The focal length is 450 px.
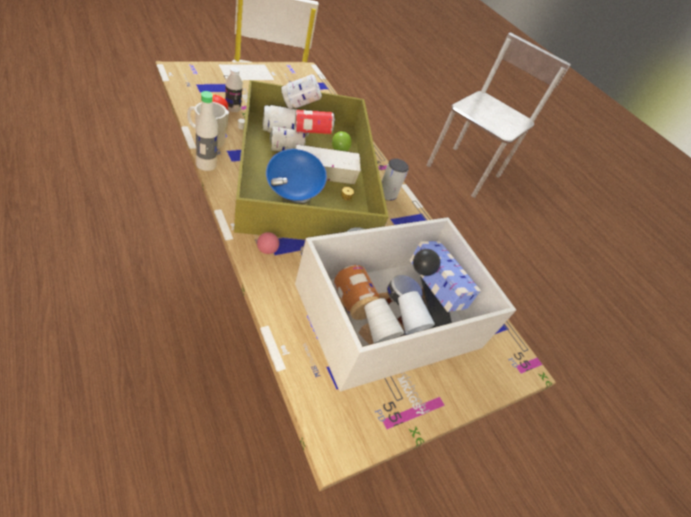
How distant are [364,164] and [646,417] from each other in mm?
1876

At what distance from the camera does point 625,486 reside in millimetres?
1901

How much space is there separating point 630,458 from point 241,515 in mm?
1680

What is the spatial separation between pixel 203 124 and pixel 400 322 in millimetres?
751

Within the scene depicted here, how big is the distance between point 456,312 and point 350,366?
417mm

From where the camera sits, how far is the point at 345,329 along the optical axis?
89.1 cm

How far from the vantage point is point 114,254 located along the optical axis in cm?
206.9

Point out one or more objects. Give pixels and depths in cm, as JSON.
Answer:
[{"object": "cup", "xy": [414, 313], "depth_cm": 100.9}, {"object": "bottle", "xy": [233, 90], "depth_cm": 151.1}, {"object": "jar", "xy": [355, 290], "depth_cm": 106.1}, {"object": "bowl", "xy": [297, 174], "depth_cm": 132.7}]

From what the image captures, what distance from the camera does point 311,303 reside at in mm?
1046

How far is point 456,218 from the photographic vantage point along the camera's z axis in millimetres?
2839

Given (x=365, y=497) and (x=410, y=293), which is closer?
(x=410, y=293)

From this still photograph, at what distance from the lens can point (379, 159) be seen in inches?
62.47

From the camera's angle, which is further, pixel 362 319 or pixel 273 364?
pixel 362 319

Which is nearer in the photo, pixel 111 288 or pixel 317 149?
pixel 317 149

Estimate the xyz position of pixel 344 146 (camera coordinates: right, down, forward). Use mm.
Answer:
(-4, -374, 1503)

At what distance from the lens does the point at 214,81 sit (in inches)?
65.67

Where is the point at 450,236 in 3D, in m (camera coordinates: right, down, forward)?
(0.272, -0.058, 1.173)

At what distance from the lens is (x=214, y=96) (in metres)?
1.47
